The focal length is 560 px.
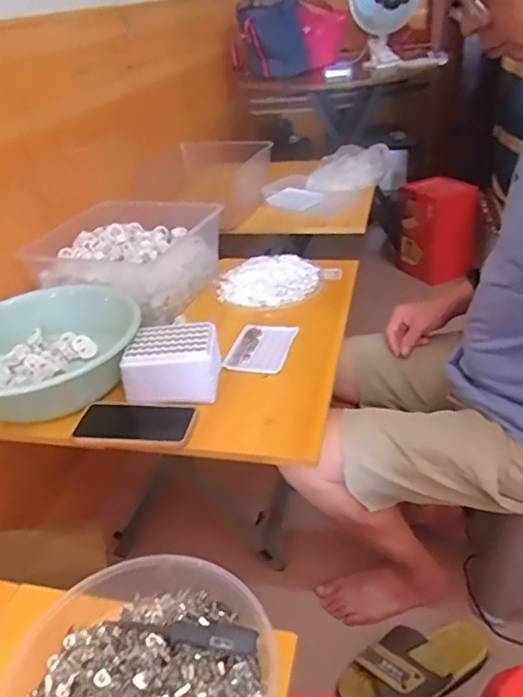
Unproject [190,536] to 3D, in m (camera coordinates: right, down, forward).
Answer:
(-0.149, 0.394, 1.177)

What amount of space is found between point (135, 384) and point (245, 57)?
1429mm

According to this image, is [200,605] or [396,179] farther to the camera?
[396,179]

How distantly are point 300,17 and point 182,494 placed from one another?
146.1 cm

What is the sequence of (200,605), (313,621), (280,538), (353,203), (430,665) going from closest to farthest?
(200,605)
(430,665)
(313,621)
(280,538)
(353,203)

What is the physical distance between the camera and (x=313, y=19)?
67.81 inches

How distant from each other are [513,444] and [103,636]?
0.570 m

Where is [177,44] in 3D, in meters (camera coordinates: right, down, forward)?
(-0.254, -0.925, 1.704)

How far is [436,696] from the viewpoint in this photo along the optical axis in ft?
2.939

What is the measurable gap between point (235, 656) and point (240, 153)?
1244mm

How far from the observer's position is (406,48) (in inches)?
76.63

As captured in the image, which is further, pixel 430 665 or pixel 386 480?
pixel 430 665

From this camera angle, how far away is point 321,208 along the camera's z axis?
1.359 m

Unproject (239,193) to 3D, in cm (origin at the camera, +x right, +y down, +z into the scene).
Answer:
(-5.5, -38.2, 138.0)

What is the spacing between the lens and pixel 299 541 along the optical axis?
1.182 meters

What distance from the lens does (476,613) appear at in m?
1.002

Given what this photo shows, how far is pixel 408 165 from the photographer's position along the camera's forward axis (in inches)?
101.55

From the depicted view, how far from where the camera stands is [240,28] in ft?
5.725

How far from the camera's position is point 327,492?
0.855 m

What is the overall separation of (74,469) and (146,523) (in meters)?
0.190

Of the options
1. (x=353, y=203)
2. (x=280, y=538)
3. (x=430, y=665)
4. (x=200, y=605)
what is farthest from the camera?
(x=353, y=203)

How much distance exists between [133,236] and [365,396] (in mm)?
547

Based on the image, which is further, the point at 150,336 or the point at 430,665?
the point at 430,665
